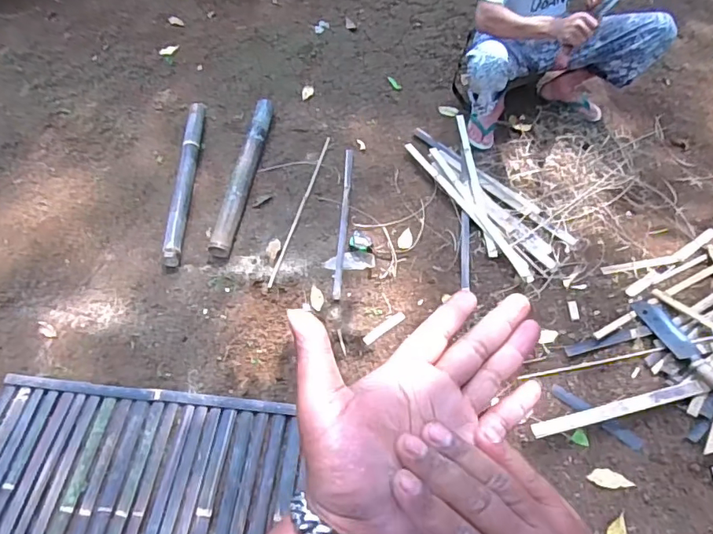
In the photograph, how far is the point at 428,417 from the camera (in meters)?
0.306

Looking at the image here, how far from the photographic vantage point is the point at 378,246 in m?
1.683

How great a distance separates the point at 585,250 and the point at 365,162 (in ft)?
2.674

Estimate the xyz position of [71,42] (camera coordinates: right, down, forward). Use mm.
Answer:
(-1277, -1010, 2312)

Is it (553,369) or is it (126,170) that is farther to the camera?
(126,170)

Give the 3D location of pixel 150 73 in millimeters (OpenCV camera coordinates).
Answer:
(-870, -819, 2177)

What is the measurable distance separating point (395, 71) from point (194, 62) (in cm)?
86.4

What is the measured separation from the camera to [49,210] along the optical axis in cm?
180.4

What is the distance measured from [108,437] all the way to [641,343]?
143.6cm

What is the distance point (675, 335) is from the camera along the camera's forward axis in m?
1.362

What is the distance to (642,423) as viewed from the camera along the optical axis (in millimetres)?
1280

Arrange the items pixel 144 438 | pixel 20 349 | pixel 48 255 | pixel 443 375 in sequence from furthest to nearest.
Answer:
pixel 48 255, pixel 20 349, pixel 144 438, pixel 443 375

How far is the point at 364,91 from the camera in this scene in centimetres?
212.1

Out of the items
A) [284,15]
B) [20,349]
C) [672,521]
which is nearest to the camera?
[672,521]

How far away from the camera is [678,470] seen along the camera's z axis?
121.2 centimetres

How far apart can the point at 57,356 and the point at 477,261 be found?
4.259ft

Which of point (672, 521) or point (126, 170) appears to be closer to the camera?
point (672, 521)

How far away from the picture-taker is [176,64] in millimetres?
2215

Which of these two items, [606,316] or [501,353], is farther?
[606,316]

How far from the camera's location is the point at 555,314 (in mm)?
1495

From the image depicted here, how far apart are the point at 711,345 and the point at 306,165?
4.501ft

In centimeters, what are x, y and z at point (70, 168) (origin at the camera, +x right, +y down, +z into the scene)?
(-106.9, -36.9, 192.6)

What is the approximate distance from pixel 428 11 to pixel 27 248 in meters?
1.964
